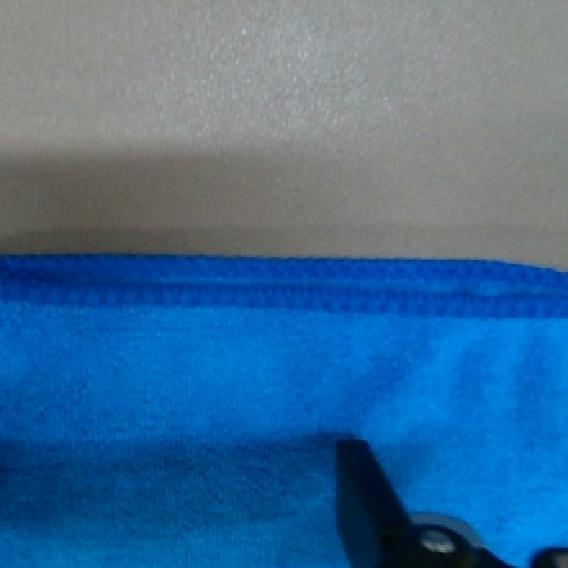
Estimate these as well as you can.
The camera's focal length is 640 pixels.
1. Is it an upward or downward move in the gripper's image to point at the towel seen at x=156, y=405?
[A] up [B] down
A
